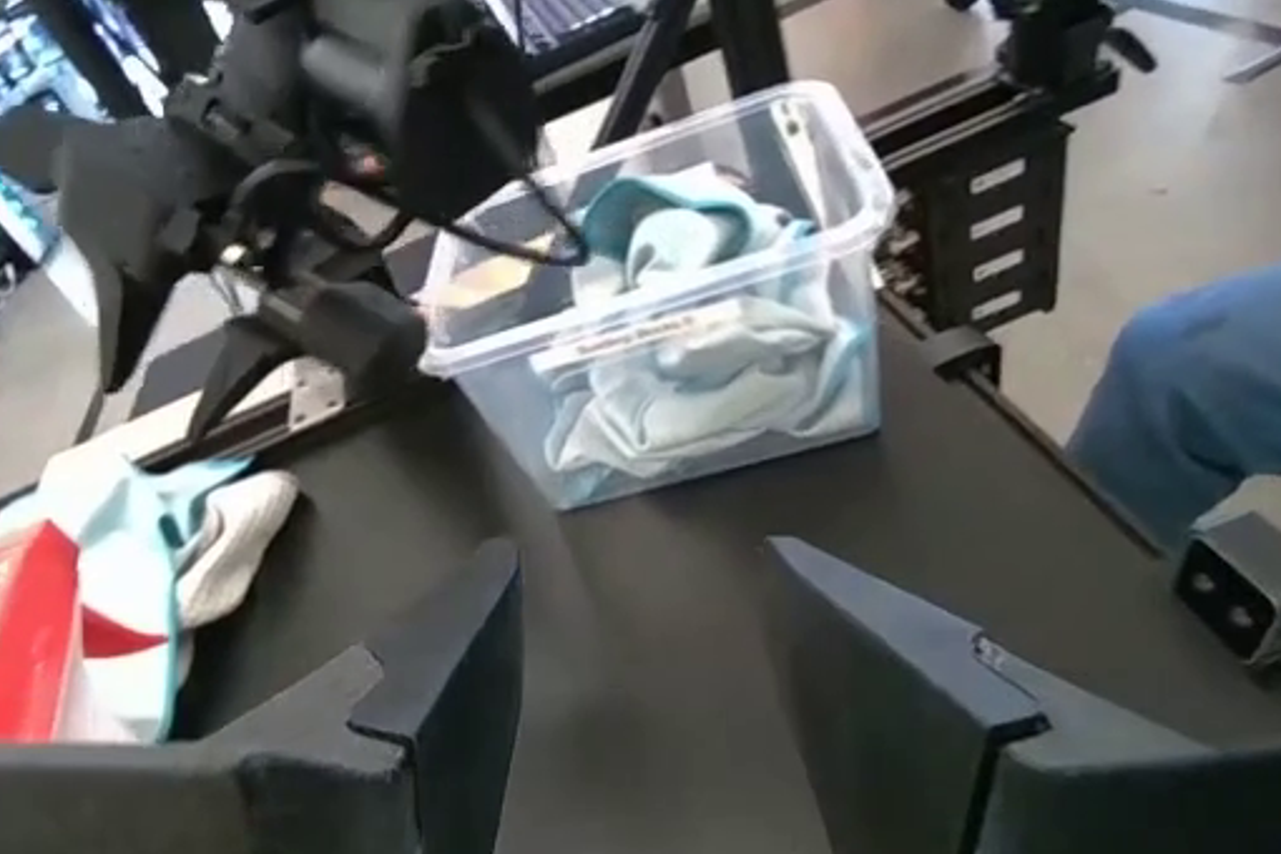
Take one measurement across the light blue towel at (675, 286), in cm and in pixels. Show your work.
Actual size ≈ 17.3 cm
Edges: (646, 177), (720, 451)
Size in the image = √((720 - 646)² + (451 - 177)²) = 284 px
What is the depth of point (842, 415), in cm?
46.4
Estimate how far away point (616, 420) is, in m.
0.461
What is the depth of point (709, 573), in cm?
45.1
